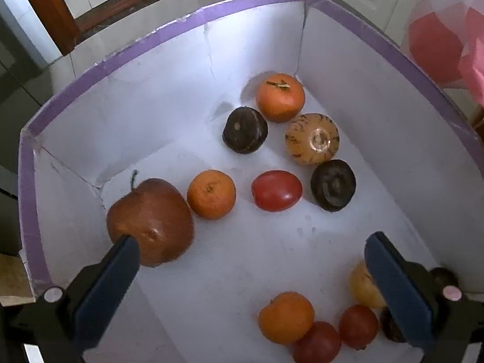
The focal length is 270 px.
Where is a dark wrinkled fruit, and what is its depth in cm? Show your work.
Location: (332, 179)
Endpoints: (326, 161), (341, 208)
Span in pixels = √((341 − 326)² + (208 − 161)²) = 49 px
Actual span ≈ 4.1 cm
Depth = focal length × actual span ÷ span in pixels = 270 × 4.1 ÷ 49 = 22.6 cm
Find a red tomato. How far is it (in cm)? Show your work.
Location: (277, 191)
Endpoints: (253, 197), (301, 182)
Span in pixels = √((301 − 253)² + (197 − 182)²) = 50 px
Actual span ≈ 3.9 cm
Depth = focal length × actual span ÷ span in pixels = 270 × 3.9 ÷ 50 = 21.1 cm
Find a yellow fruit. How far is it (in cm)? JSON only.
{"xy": [361, 285], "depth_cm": 17.7}
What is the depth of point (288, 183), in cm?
21.2
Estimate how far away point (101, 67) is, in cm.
15.3
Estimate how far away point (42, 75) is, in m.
0.91
